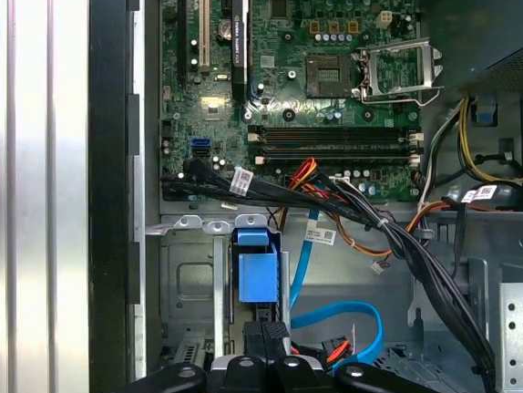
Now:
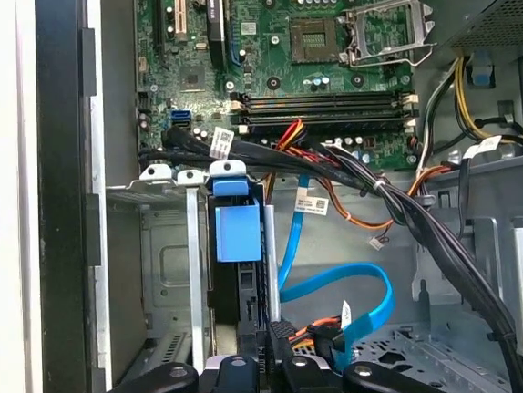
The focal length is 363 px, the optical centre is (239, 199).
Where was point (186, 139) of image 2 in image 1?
[208, 174]
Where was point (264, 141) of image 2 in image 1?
[278, 171]
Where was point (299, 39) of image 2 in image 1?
[314, 74]
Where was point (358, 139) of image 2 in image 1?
[366, 173]
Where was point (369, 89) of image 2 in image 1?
[378, 124]
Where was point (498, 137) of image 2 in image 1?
[494, 186]
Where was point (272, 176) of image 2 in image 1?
[285, 209]
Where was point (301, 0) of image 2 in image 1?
[318, 37]
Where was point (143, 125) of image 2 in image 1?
[166, 151]
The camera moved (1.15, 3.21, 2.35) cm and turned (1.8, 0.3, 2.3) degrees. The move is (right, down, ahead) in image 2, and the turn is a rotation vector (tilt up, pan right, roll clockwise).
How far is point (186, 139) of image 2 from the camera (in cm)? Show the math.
Same point in image 1: (208, 174)
Lens distortion: small
Without the rotation = (208, 174) rotated by (-1.8, -0.3, -2.3) degrees = (205, 187)
Shift in y = 187 - 139 = 48 px
Pixels from centre = 187 - 199 = -12 px
Depth = (focal length · move down - pixels from centre · move ahead) / shift = (363 · 3.21 - (-12) · 2.35) / 48 = (1165.23 - (-28.2)) / 48 = 1193.43 / 48 = 24.9 cm
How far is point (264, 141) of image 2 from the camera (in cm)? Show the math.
Same point in image 1: (278, 171)
Lens distortion: small
Without the rotation = (278, 171) rotated by (-1.8, -0.3, -2.3) degrees = (275, 181)
Shift in y = 181 - 141 = 40 px
Pixels from centre = 181 - 199 = -18 px
Depth = (focal length · move down - pixels from centre · move ahead) / shift = (363 · 3.21 - (-18) · 2.35) / 40 = (1165.23 - (-42.3)) / 40 = 1207.53 / 40 = 30.2 cm
